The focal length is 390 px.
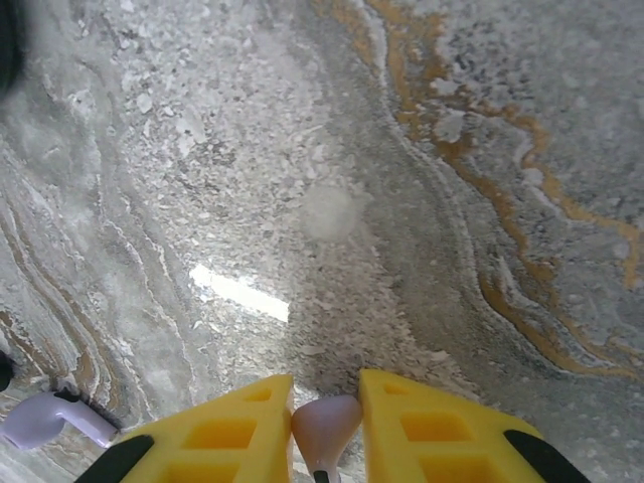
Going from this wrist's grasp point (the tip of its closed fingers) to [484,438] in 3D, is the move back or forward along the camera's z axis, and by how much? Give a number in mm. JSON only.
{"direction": "back", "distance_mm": 33}

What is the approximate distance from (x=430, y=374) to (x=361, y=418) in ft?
0.06

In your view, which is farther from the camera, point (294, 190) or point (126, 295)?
point (126, 295)

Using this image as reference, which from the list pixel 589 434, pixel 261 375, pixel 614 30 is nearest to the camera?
pixel 614 30

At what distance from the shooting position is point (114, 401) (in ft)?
0.40

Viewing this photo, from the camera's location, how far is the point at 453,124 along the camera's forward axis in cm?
7.1

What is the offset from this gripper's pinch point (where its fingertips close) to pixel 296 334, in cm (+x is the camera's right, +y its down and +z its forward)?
(-0.8, -1.3, 0.2)

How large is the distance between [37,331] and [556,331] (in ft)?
0.47

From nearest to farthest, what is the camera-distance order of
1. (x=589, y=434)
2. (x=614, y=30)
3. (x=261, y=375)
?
(x=614, y=30) < (x=589, y=434) < (x=261, y=375)

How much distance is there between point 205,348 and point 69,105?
2.69 inches

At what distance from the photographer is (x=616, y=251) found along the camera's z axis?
70mm

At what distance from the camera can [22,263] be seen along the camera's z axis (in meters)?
0.11

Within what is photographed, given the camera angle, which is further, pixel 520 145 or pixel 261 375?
pixel 261 375

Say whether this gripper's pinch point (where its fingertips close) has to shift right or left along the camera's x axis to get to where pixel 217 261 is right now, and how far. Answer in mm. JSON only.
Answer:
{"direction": "left", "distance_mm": 26}

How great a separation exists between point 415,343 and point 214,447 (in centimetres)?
4.6

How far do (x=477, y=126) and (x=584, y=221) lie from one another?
0.03 m

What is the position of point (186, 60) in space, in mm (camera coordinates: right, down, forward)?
(-28, -37, 81)

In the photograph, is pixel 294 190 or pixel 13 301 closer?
pixel 294 190

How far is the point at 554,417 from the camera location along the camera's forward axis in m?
0.08

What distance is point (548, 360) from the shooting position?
0.261ft

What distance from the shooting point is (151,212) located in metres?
0.10

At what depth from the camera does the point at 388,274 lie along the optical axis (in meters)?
0.08

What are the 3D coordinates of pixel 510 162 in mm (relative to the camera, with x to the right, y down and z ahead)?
(34, -14, 70)

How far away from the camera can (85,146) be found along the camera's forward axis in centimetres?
9.5

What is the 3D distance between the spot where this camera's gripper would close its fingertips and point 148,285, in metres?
0.05

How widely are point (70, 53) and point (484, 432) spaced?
113 millimetres

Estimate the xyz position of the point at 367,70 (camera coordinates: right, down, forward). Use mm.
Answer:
(8, -31, 72)
